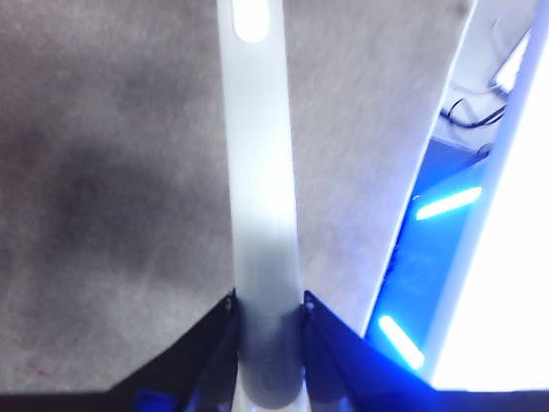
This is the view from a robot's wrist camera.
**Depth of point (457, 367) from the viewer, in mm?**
Along the camera's viewing axis, point (457, 367) is 228 mm out.

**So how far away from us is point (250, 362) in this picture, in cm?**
The distance between the lens and point (250, 362) is 11.7 cm.

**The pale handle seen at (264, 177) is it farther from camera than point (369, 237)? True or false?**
false

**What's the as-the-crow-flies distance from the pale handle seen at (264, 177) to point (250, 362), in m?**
The straight-line distance between the pale handle seen at (264, 177) and point (250, 362) is 0.049 m.

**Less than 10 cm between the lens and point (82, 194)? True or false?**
false

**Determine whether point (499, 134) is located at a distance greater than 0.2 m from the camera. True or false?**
true

